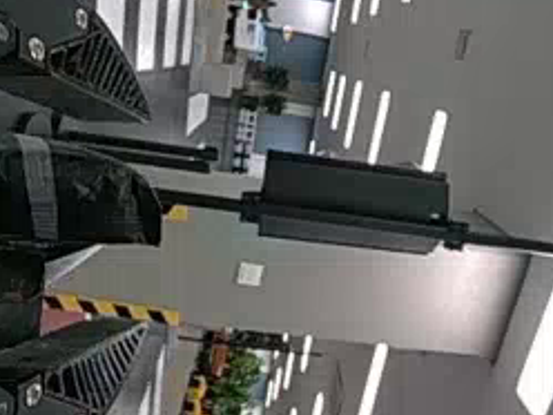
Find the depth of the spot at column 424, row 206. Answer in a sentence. The distance from the camera to the spot at column 424, row 206 is 68.8in.
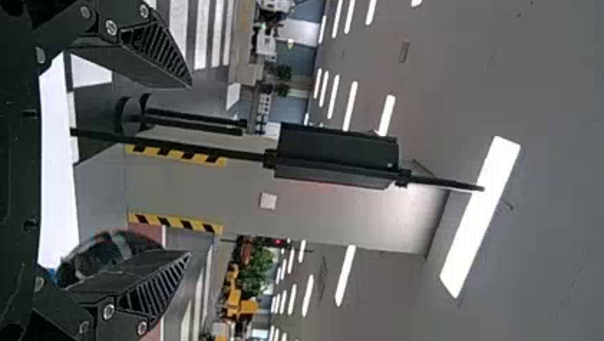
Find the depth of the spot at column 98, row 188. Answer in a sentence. The distance from the camera to the spot at column 98, row 188 is 80.2in.
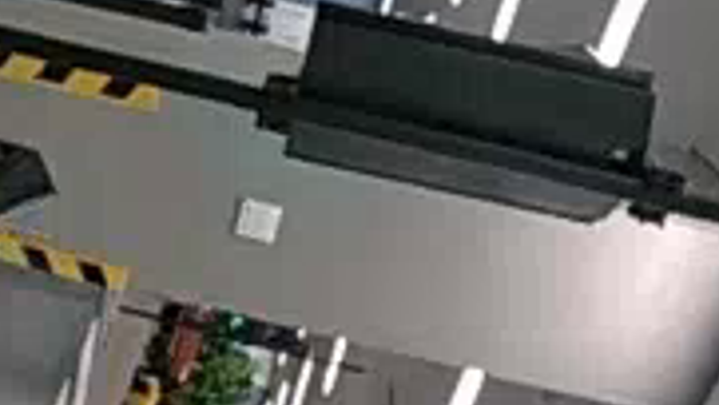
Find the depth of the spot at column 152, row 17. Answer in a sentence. The distance from the camera to the spot at column 152, row 17 is 91.7in.
